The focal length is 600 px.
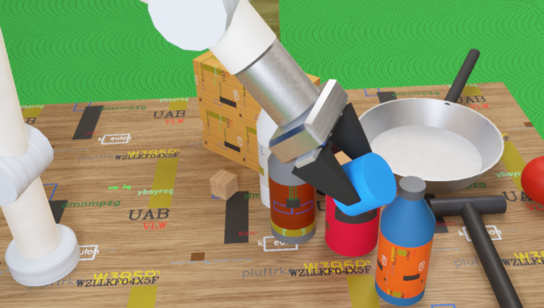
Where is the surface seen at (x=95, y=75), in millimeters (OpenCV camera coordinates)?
(-828, -369, 2822)

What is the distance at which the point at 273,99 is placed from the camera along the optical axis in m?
0.550

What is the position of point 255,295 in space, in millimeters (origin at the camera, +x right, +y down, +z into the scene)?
(-22, 185, 784)

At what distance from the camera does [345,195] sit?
1.899 ft

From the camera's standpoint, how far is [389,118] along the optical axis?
1.074m

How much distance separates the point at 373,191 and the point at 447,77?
2.234m

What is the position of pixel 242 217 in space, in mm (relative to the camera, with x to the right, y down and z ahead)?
(-44, 96, 907)

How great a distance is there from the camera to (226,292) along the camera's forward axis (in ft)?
2.591

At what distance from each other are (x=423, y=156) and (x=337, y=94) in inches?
18.54

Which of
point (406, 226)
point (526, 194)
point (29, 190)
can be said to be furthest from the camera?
point (526, 194)

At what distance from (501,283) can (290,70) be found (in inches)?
16.33

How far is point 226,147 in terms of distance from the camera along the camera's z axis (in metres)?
1.019

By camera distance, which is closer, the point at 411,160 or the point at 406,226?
the point at 406,226

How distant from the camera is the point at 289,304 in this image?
769 mm

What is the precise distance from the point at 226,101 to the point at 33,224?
346 mm

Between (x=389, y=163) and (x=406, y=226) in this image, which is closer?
(x=406, y=226)

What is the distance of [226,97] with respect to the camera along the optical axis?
95.2 centimetres

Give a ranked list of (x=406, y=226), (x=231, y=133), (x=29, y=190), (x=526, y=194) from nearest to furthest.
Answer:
(x=406, y=226) < (x=29, y=190) < (x=526, y=194) < (x=231, y=133)

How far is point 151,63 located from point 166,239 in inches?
84.51

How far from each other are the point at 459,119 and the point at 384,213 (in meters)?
0.414

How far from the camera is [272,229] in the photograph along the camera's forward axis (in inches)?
34.07

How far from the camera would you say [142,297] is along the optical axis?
31.04 inches

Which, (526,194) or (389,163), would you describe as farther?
(389,163)
